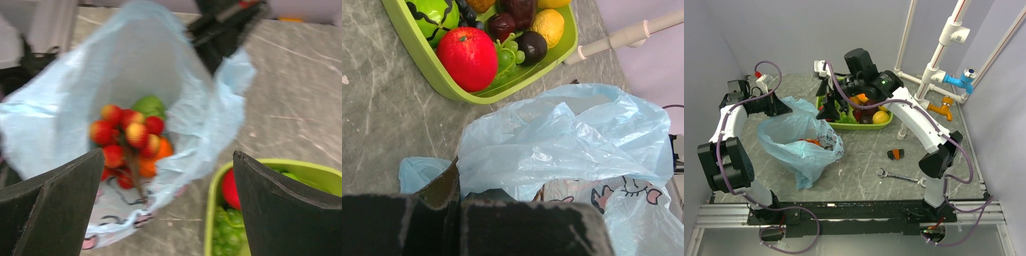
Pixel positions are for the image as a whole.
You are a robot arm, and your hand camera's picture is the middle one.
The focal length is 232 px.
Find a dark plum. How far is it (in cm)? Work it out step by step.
Pixel: (532, 45)
Edge pixels: (528, 31), (536, 62)
Size in pixels = sqrt((536 - 528)^2 + (62 - 31)^2) = 32 px
Actual size: about 5.7 cm
Depth = focal length * actual size / size in pixels = 232 * 5.7 / 32 = 41.3 cm
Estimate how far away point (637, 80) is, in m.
0.81
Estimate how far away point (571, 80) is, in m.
0.57
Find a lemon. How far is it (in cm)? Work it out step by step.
Pixel: (550, 24)
Edge pixels: (538, 13), (560, 38)
Size in pixels = sqrt((560 - 538)^2 + (38 - 13)^2) = 33 px
Actual size: about 6.5 cm
Depth = focal length * actual size / size in pixels = 232 * 6.5 / 33 = 45.7 cm
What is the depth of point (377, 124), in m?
0.29
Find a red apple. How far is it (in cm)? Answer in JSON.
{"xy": [467, 51], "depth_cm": 25.9}
